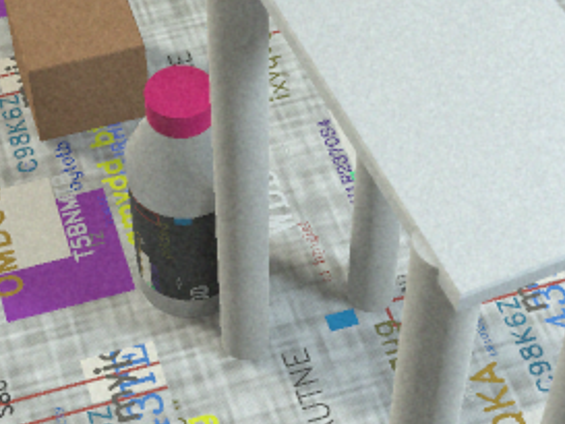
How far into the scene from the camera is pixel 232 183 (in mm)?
620

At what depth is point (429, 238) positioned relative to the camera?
1.423ft

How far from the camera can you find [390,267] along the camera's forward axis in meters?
0.72

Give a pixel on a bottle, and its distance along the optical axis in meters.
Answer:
(174, 195), 0.665 meters

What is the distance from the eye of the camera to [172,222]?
67.9 cm

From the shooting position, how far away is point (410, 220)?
439 millimetres

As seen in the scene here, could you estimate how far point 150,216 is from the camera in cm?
68.2

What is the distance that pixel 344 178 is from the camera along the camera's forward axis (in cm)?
79.1

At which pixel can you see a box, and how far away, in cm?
(77, 52), 77.0 cm

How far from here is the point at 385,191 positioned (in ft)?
1.47

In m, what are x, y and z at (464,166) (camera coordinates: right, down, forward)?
(0.052, -0.013, 0.450)

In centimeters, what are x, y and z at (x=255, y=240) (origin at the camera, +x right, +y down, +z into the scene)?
(-1.1, 1.2, 65.3)
